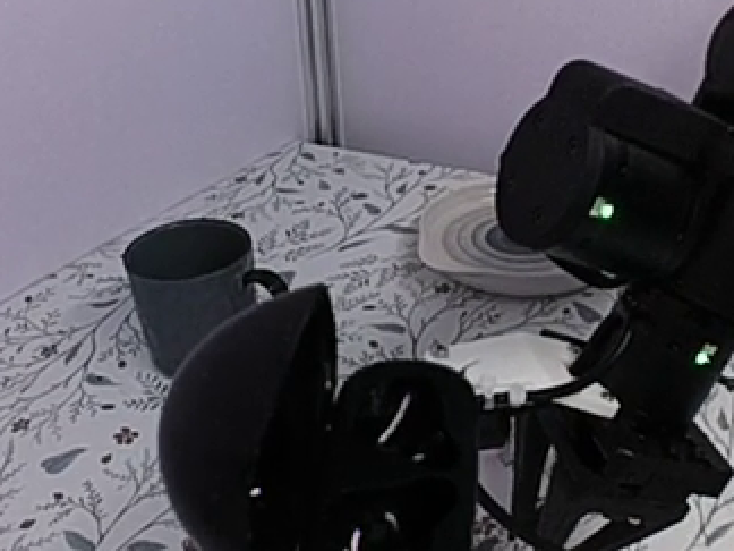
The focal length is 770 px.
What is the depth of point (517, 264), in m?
0.632
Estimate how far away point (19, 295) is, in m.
0.635
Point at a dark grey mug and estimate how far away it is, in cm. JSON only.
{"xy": [182, 291], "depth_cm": 48.3}
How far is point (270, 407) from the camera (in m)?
0.083
